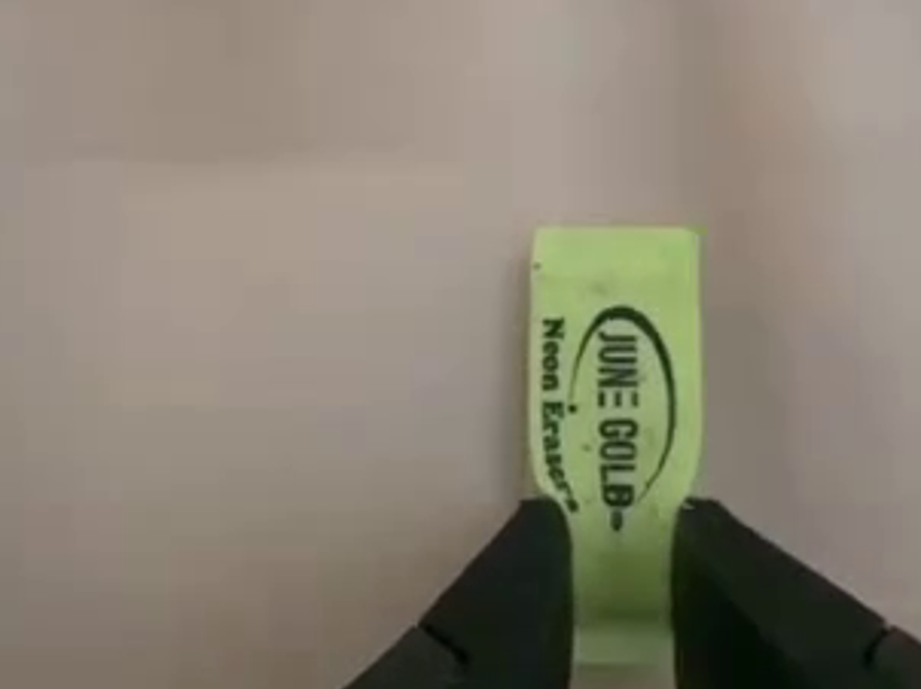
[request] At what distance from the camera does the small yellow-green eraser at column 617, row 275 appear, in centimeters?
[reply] 10.2cm
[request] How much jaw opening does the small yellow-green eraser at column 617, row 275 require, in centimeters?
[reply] 1.8cm
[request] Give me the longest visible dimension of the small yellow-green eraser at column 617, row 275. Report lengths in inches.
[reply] 1.7in
